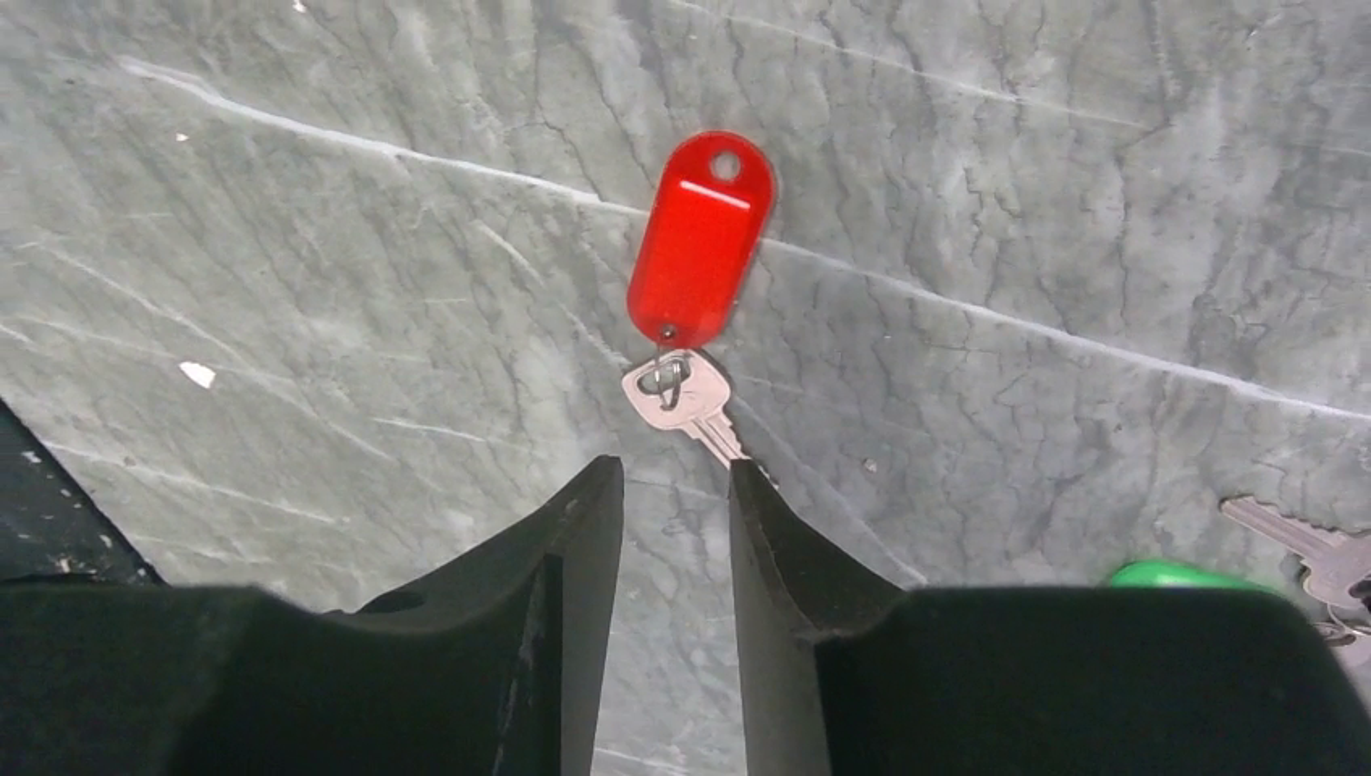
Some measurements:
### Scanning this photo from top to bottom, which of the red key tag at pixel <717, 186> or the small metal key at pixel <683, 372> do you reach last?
the small metal key

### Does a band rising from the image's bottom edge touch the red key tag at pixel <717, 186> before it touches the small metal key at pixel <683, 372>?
no

